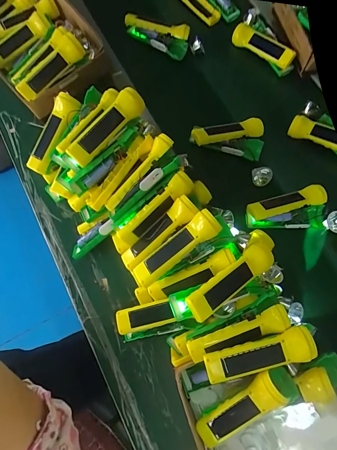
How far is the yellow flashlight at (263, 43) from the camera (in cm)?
79.7
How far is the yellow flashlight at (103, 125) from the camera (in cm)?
53.1
